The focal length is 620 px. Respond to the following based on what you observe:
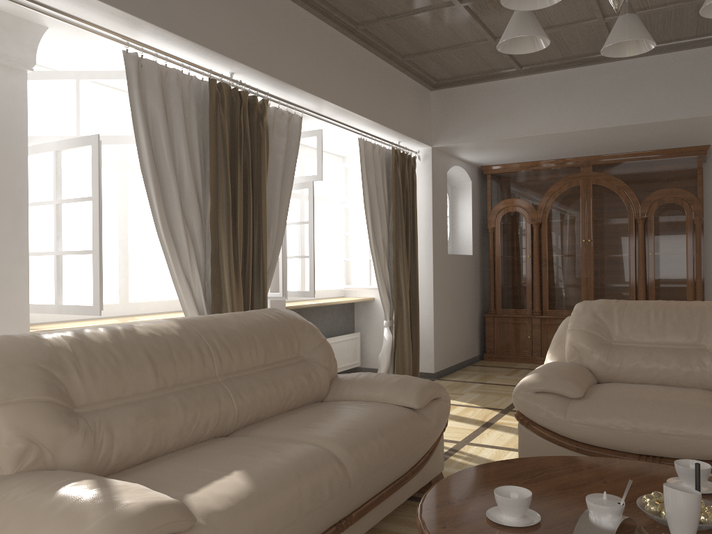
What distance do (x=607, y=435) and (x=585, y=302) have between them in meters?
1.05

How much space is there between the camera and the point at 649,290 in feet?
21.2

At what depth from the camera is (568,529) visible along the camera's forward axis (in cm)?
166

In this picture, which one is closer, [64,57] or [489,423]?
[64,57]

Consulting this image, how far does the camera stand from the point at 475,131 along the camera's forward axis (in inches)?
232

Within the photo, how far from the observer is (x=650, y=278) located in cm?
645

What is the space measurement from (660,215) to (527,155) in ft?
4.91

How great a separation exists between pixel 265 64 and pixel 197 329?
1940 millimetres

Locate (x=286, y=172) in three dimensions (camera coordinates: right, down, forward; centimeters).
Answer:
(-48, -66, 428)

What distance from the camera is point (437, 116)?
6079 millimetres

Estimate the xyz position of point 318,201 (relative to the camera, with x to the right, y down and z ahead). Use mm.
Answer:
(-372, -657, 6161)

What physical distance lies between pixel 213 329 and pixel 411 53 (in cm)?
344

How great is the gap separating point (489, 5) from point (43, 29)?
2.81 m

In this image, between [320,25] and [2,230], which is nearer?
[2,230]

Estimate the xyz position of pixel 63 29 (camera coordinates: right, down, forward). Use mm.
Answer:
(-1446, -1175, 3050)

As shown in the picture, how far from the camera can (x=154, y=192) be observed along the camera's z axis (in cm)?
322

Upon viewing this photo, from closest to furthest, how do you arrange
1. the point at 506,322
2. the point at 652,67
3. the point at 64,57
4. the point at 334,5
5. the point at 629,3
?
the point at 629,3, the point at 64,57, the point at 334,5, the point at 652,67, the point at 506,322

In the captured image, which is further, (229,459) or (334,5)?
(334,5)

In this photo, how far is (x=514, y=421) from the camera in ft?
14.4

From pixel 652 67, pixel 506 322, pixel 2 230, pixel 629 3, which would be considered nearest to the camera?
pixel 629 3

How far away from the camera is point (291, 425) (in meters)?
2.47

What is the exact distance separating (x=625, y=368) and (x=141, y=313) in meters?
3.06

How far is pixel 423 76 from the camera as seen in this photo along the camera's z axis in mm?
5716
